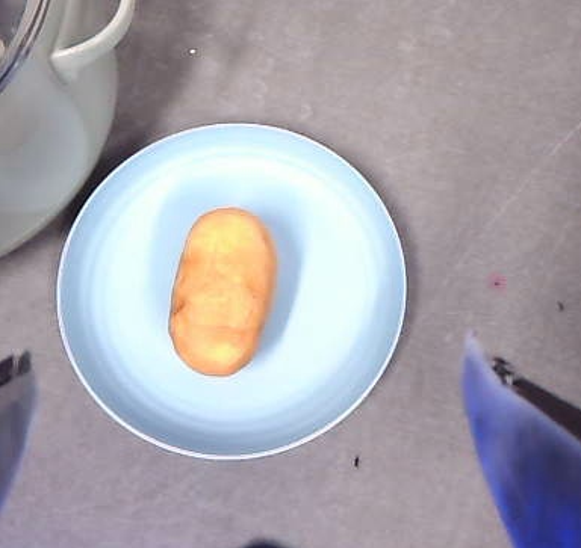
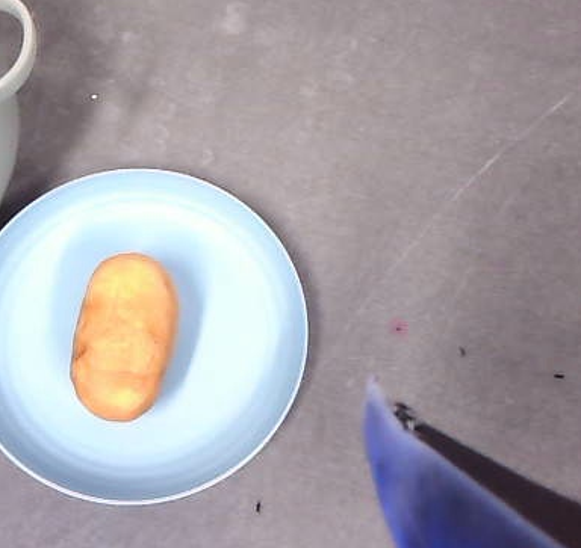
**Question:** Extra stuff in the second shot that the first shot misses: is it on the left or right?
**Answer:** right

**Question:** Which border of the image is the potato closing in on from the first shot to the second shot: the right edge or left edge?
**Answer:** left edge

